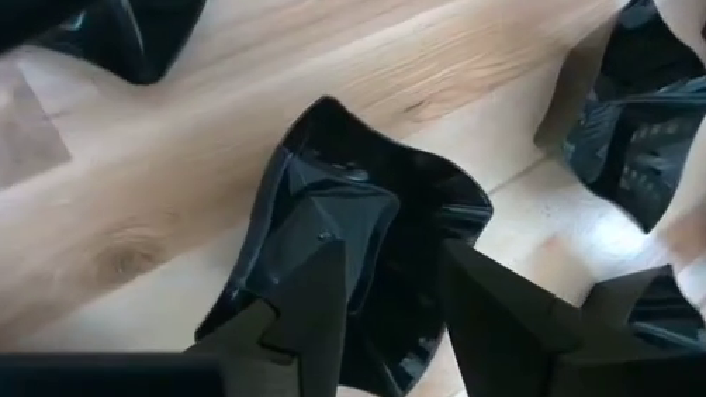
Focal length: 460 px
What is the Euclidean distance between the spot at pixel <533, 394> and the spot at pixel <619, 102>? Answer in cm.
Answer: 18.6
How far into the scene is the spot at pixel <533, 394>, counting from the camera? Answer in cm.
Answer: 6.4
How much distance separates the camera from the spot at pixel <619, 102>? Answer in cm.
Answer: 20.6
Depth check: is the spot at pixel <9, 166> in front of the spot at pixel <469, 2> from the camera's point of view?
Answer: yes
